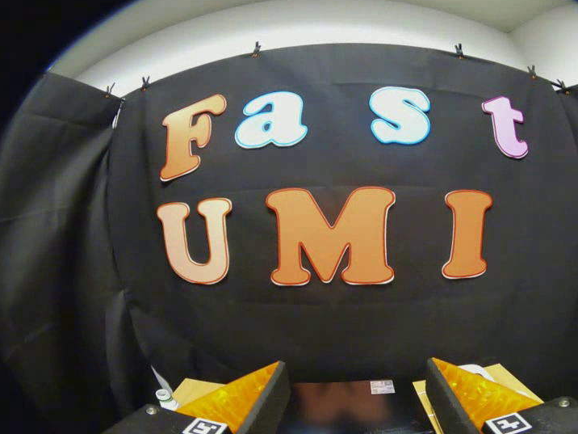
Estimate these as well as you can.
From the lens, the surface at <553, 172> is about 600mm away.
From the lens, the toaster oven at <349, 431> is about 281mm away.
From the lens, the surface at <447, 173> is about 685mm away.
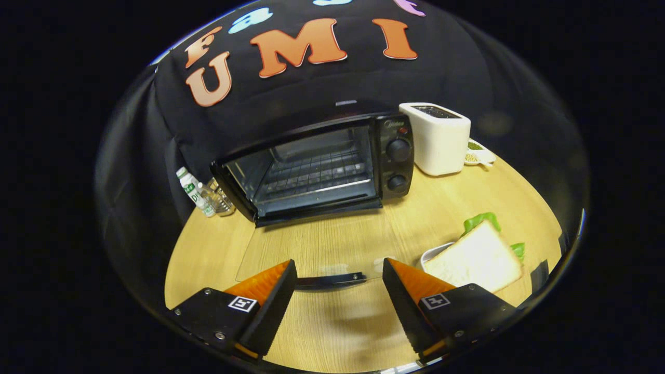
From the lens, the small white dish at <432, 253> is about 195mm away.
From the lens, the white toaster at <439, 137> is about 281mm away.
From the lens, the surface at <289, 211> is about 321mm away.
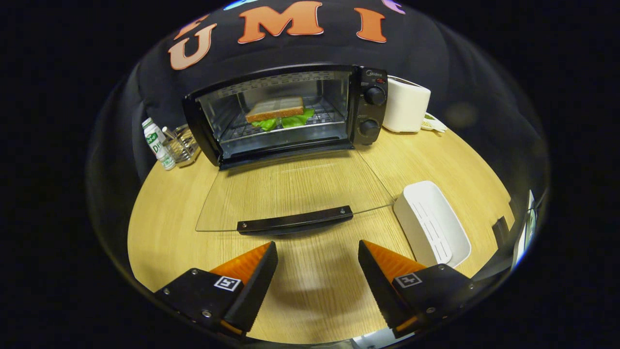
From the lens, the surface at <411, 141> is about 344mm away.
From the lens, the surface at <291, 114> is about 237mm away.
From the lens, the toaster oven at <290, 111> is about 234mm away.
